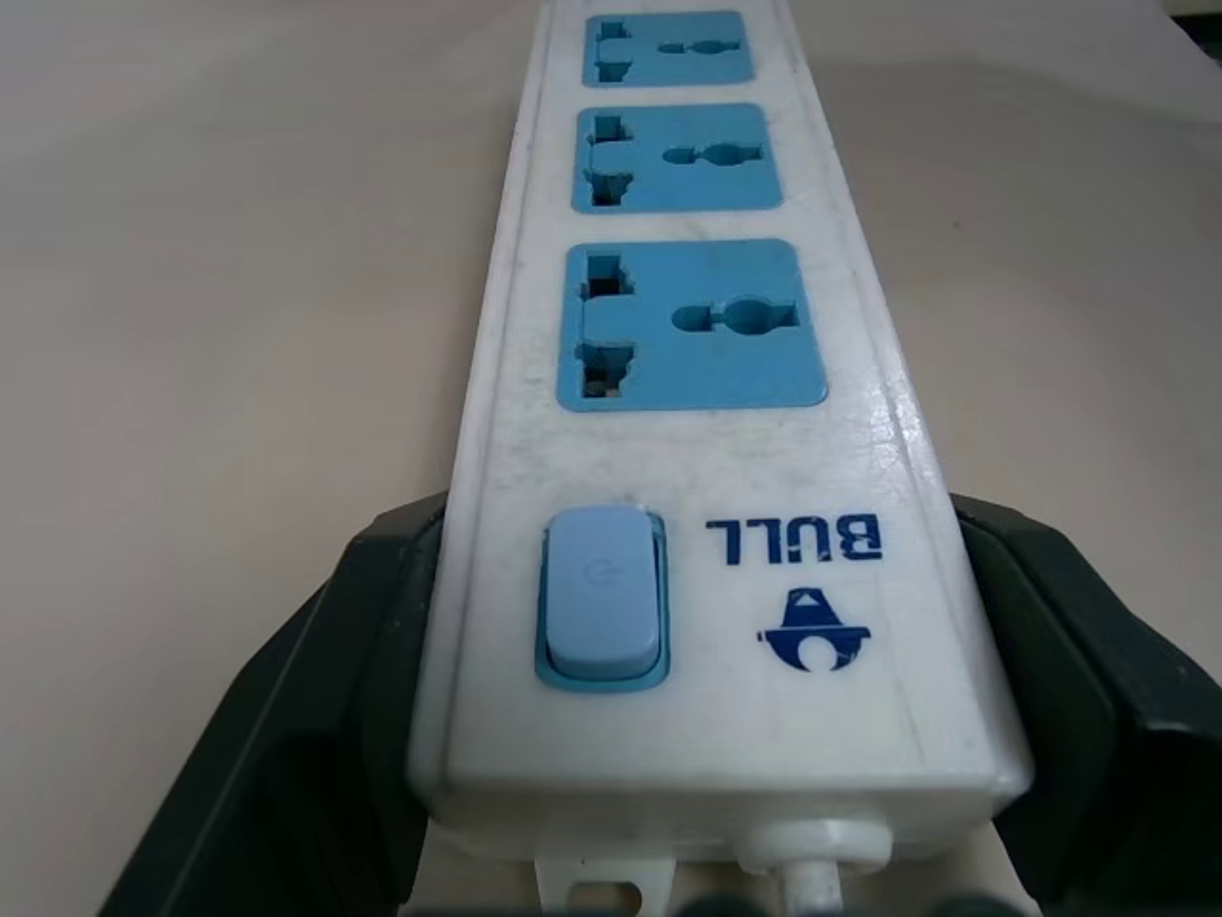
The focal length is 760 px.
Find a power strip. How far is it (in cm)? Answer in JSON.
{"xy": [711, 644], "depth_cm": 7.1}
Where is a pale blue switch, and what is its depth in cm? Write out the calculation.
Location: (600, 591)
Endpoints: (601, 507), (601, 679)
Size in the image = 679 − 507 = 172 px
Actual size ≈ 1.7 cm
Distance = focal length × actual size / size in the image = 760 × 1.7 / 172 = 7.5 cm
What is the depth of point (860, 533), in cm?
7.6
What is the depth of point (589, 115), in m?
0.13
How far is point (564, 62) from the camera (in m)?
0.14
